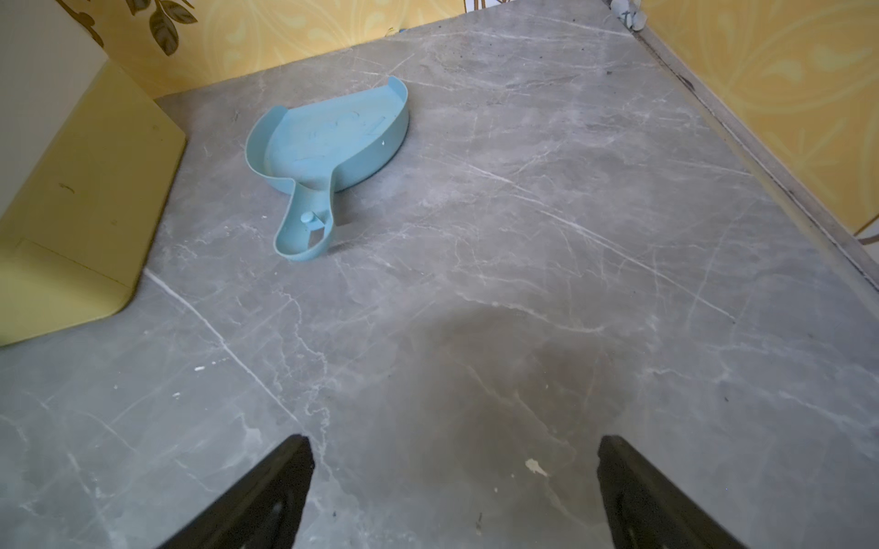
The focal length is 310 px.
Tell the distance of the fingers tips to the olive-yellow drawer tier. Answer in cm.
~29.2 cm.
